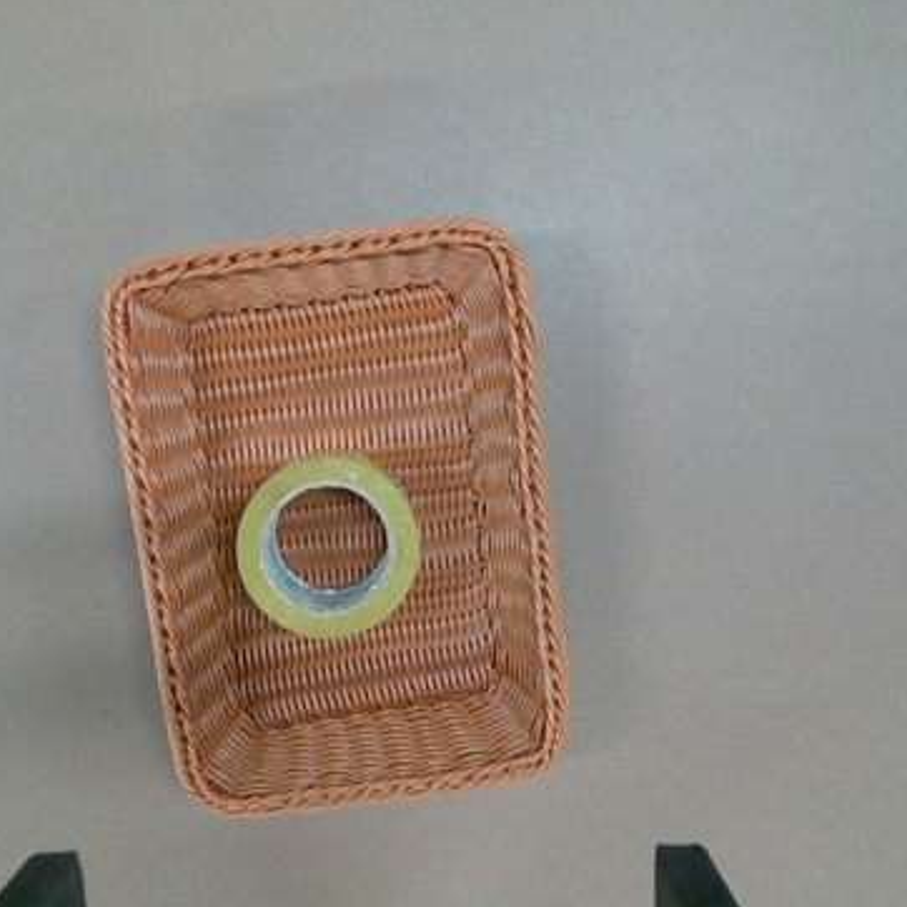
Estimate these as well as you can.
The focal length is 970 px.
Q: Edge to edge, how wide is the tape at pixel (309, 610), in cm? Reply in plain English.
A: Measured across, the tape at pixel (309, 610) comes to 11.6 cm.
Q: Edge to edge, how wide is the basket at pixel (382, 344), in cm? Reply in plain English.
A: Measured across, the basket at pixel (382, 344) comes to 24.0 cm.
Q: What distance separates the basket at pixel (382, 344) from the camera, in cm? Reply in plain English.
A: The distance from the camera to the basket at pixel (382, 344) is 60.8 cm.
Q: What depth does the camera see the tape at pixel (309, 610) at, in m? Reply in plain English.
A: The distance between the lens and the tape at pixel (309, 610) is 0.617 m.
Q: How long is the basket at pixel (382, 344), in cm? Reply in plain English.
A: At full length, the basket at pixel (382, 344) measures close to 33.9 cm.
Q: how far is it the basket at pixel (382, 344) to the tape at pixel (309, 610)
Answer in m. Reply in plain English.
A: As the crow flies, the basket at pixel (382, 344) to the tape at pixel (309, 610) is 0.174 m.
